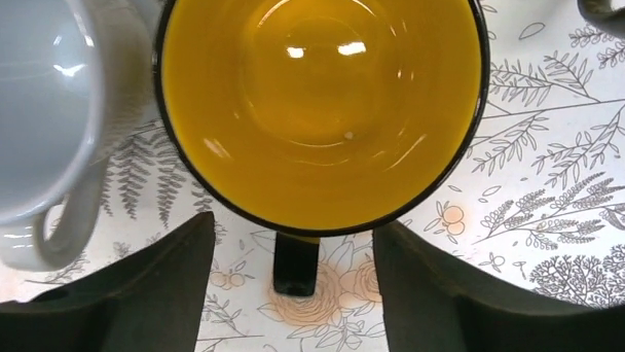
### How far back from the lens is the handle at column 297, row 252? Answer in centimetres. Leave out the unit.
13.2

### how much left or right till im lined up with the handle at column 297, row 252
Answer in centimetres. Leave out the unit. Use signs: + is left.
-0.2

